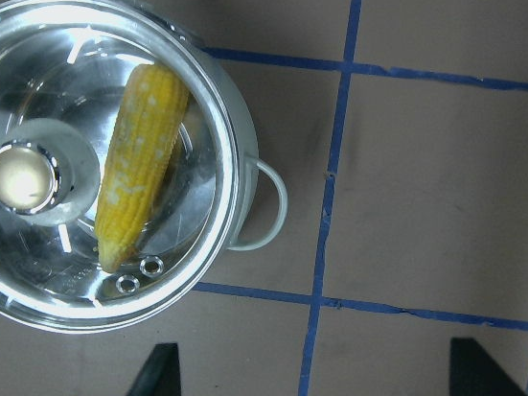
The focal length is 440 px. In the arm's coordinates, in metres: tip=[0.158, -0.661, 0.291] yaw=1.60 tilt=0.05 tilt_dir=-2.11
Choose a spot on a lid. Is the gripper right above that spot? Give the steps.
Lid: pixel (57, 57)
Going straight down, the gripper lands at: (304, 227)
Error right in the picture: about -0.200 m
Error up in the picture: about 0.155 m
Picture right, in the arm's axes = (cos(yaw), sin(yaw)) = (cos(1.60), sin(1.60)) = (-0.029, 1.000)
Picture up, in the arm's axes = (-sin(yaw), cos(yaw)) = (-1.000, -0.029)
Move = error right * picture right + error up * picture up = -0.200 * (-0.029, 1.000) + 0.155 * (-1.000, -0.029) = (-0.149, -0.204) m
Target = tip + move = (0.158, -0.661) + (-0.149, -0.204) = (0.009, -0.865) m
Length of the move = sqrt((-0.149)^2 + (-0.204)^2) = 0.253 m
Lined up (within 0.02 m)? 0.253 >= 0.02, so no
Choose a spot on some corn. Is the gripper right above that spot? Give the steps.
Corn: pixel (154, 102)
Going straight down, the gripper lands at: (304, 227)
Error right in the picture: about -0.116 m
Error up in the picture: about 0.115 m
Picture right, in the arm's axes = (cos(yaw), sin(yaw)) = (cos(1.60), sin(1.60)) = (-0.029, 1.000)
Picture up, in the arm's axes = (-sin(yaw), cos(yaw)) = (-1.000, -0.029)
Move = error right * picture right + error up * picture up = -0.116 * (-0.029, 1.000) + 0.115 * (-1.000, -0.029) = (-0.112, -0.119) m
Target = tip + move = (0.158, -0.661) + (-0.112, -0.119) = (0.046, -0.780) m
Length of the move = sqrt((-0.112)^2 + (-0.119)^2) = 0.163 m
Lined up (within 0.02 m)? 0.163 >= 0.02, so no
